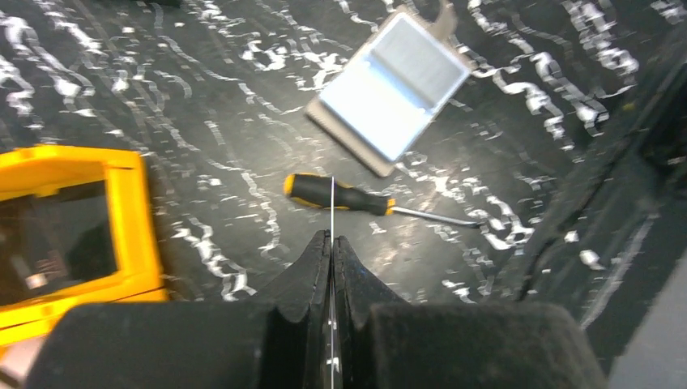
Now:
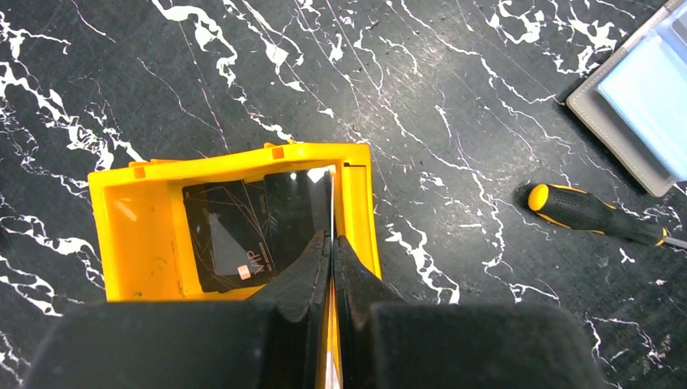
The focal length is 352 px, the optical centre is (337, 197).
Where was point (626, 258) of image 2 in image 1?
[377, 230]
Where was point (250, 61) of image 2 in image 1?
[41, 94]
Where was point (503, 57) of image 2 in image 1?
[257, 81]
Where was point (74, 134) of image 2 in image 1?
out of view
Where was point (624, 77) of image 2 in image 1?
[339, 89]
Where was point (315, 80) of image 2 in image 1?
[103, 107]
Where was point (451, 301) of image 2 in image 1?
[237, 285]
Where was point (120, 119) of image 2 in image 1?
out of view
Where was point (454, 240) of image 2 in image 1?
[234, 230]
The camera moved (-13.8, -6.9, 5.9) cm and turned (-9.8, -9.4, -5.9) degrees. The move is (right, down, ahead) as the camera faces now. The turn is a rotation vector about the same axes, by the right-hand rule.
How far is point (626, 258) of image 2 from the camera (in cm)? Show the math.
In image 1: (377, 230)
Lens distortion: small
Corrected for the turn = (377, 230) rotated by (9.8, 9.4, 5.9) degrees = (436, 177)
Parallax in x = 436 - 626 = -190 px
Pixels from centre = 436 - 337 = 99 px
Depth = (focal length * move right - pixels from centre * move ahead) / parallax = (352 * (-13.8) - 99 * 5.9) / (-190) = (-4857.6 - 584.1) / (-190) = -5441.7 / (-190) = 28.6 cm
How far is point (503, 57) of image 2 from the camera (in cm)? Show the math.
In image 1: (257, 81)
Lens distortion: small
Corrected for the turn = (257, 81) rotated by (9.8, 9.4, 5.9) degrees = (328, 8)
Parallax in x = 328 - 503 = -175 px
Pixels from centre = 328 - 337 = -9 px
Depth = (focal length * move right - pixels from centre * move ahead) / parallax = (352 * (-13.8) - (-9) * 5.9) / (-175) = (-4857.6 - (-53.1)) / (-175) = -4804.5 / (-175) = 27.5 cm
